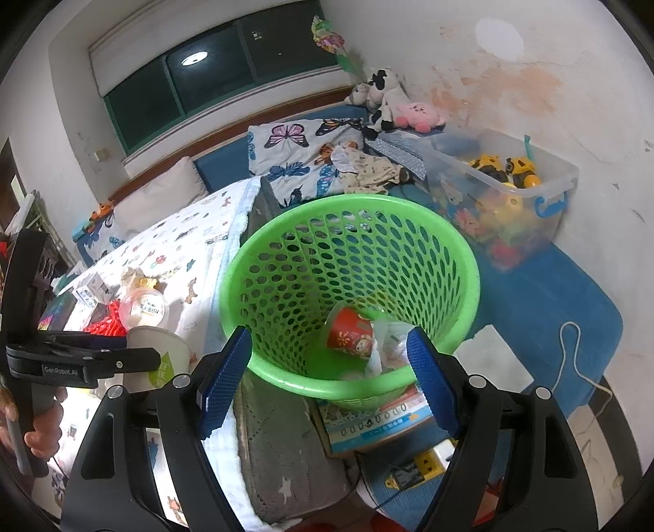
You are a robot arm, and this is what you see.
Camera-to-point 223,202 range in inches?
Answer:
That's 21.0 in.
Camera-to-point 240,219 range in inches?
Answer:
That's 16.7 in.
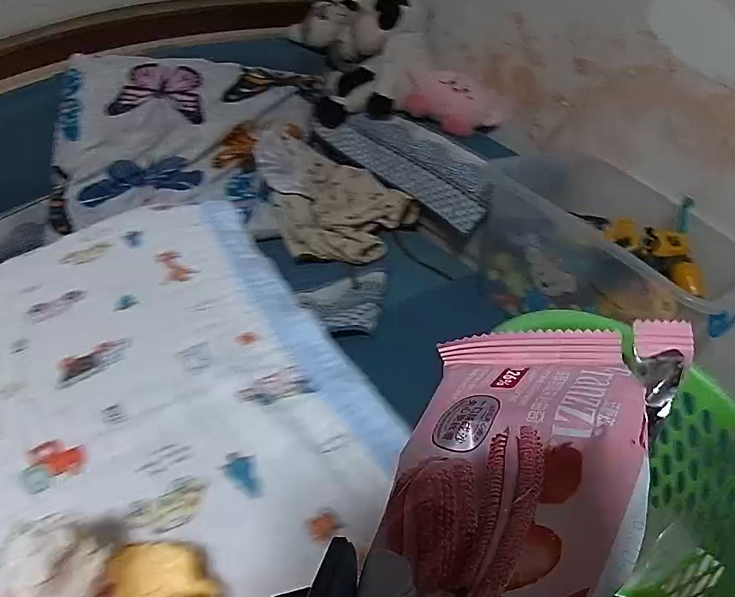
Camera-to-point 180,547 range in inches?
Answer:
That's 8.5 in.
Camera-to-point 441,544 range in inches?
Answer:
That's 3.7 in.
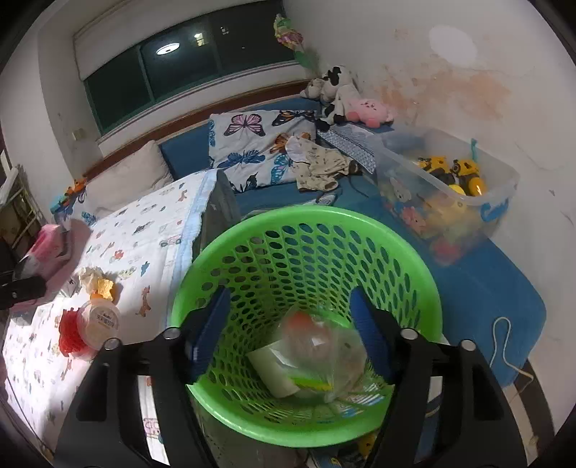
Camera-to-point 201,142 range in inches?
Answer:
That's 44.3 in.
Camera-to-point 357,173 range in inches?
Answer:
That's 37.4 in.
